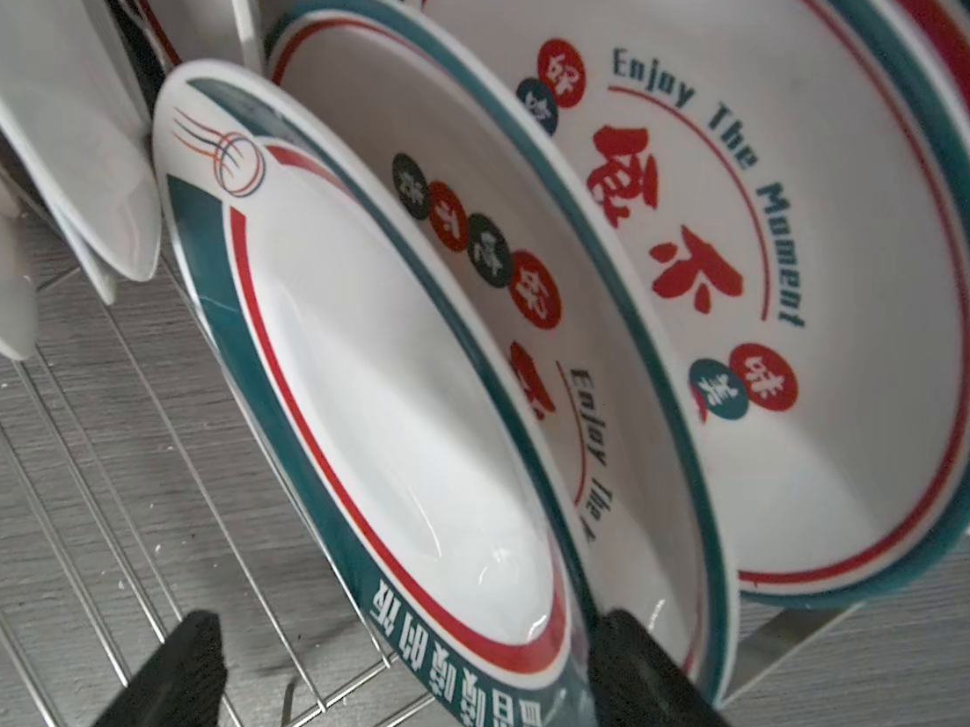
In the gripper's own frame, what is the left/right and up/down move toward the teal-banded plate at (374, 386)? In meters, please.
Left 0.010 meters, down 0.023 meters

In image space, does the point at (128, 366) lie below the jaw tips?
No

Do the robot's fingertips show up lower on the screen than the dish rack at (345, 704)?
No

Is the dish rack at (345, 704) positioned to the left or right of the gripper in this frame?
Left

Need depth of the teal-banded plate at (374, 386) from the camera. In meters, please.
Around 0.194 meters

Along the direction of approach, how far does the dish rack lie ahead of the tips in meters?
Around 0.096 meters

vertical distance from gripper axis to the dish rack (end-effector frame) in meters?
Down 0.177 meters

